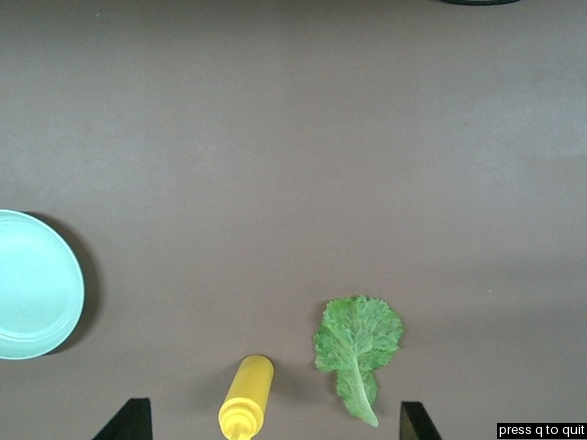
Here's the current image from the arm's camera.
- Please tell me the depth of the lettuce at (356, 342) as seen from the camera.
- 22 inches
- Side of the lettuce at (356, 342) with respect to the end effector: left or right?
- right
